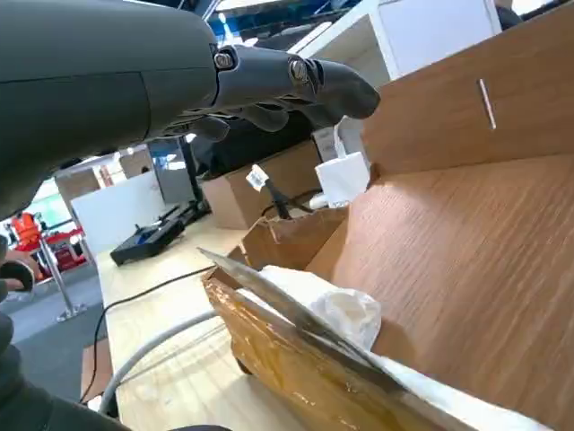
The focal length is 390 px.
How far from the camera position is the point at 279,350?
0.153 m

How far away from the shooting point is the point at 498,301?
0.464 feet

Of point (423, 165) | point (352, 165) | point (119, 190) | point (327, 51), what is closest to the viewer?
point (423, 165)

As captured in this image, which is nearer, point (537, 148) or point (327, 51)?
point (537, 148)

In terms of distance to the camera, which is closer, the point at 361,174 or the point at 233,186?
the point at 361,174

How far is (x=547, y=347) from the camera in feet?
0.388

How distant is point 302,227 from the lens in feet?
0.868

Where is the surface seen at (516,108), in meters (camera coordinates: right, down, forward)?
(0.108, -0.051, 0.184)

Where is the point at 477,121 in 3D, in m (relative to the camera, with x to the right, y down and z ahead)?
(0.099, -0.049, 0.204)

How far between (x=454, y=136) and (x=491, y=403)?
0.148m

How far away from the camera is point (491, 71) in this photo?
187 mm

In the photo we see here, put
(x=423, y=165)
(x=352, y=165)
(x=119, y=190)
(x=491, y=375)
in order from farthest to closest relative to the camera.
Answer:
(x=119, y=190) > (x=352, y=165) > (x=423, y=165) > (x=491, y=375)

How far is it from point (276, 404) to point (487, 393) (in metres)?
0.123

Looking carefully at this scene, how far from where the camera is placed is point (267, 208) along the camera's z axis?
78.5 cm

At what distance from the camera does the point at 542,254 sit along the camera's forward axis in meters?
0.144

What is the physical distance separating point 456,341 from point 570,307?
0.122 ft

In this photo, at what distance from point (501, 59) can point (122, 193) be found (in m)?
1.562

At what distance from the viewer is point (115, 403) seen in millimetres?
293

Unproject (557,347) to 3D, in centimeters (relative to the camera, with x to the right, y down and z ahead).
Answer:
(8.0, 3.9, 11.6)

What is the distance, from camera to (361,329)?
16.8 cm

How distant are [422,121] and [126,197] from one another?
1.503 m

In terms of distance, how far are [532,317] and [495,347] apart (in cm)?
1.5

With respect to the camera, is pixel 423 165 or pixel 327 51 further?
pixel 327 51
